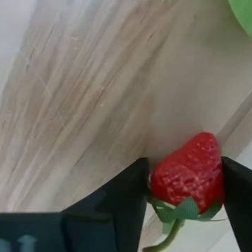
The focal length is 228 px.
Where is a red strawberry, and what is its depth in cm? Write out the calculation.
Position in the image: (188, 173)
Endpoints: (149, 193), (224, 189)
Size in pixels = sqrt((224 - 149)^2 + (193 - 189)^2) = 75 px
True size ≈ 3.1 cm
Depth = focal length * true size / size in pixels = 228 * 3.1 / 75 = 9.4 cm
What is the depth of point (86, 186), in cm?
11.1
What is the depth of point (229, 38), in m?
0.090
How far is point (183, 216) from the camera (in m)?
0.089
